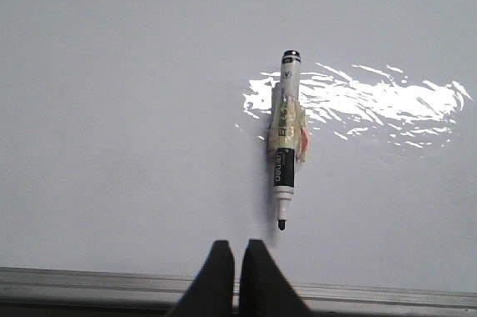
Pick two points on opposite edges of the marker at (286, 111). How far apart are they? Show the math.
Real size ≈ 12.8 cm
Edge pixels: (286, 51), (286, 219)
Size in the image = 219 - 51 = 168 px
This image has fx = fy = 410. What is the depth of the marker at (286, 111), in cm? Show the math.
Distance from the camera = focal length * real size / size in the image = 410 * 12.8 / 168 = 31.2 cm
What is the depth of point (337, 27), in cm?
36.1
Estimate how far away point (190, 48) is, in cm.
34.2
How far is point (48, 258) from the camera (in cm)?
27.8
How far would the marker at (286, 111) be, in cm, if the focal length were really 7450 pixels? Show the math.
Distance from the camera = focal length * real size / size in the image = 7450 * 12.8 / 168 = 567.6 cm
